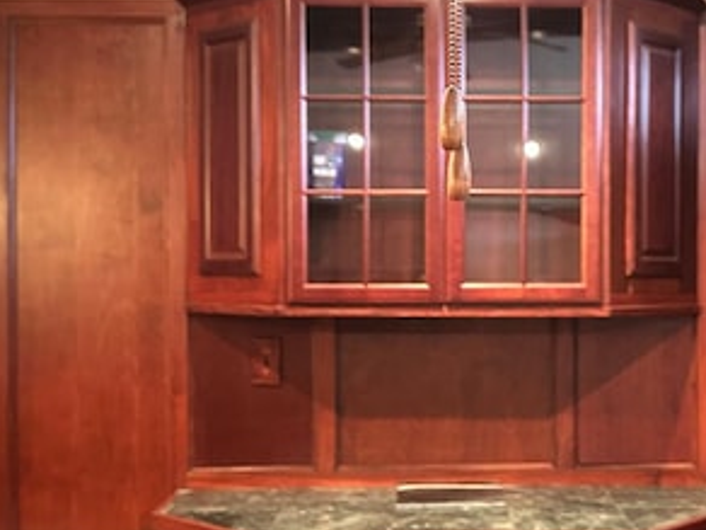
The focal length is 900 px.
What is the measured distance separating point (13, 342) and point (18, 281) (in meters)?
0.18

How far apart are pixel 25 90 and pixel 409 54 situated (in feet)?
3.93

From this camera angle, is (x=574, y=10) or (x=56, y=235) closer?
(x=574, y=10)

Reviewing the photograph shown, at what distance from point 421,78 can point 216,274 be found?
805mm

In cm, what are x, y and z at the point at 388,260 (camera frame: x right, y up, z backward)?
(10, 1, -249)

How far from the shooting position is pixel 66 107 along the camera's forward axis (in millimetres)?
2879

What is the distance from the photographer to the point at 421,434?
2737 millimetres

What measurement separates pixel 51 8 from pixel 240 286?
1.05m

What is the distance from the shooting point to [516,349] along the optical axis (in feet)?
8.88

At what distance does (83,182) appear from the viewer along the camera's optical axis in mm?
2870

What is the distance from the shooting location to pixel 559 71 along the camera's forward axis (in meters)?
2.44

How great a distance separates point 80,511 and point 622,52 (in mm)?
2091

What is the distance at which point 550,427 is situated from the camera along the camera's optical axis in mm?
2685

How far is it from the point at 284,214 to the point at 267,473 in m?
0.82

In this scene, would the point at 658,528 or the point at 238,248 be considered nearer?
the point at 658,528

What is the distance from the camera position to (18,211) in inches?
114

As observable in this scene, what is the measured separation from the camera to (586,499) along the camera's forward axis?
2.49 meters

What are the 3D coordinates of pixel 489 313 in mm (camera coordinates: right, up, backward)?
(378, -133, -2442)

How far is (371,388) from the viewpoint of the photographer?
2.76 m

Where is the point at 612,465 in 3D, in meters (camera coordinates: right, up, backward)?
(0.79, -0.61, -2.65)

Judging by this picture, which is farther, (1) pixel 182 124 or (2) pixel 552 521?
(1) pixel 182 124
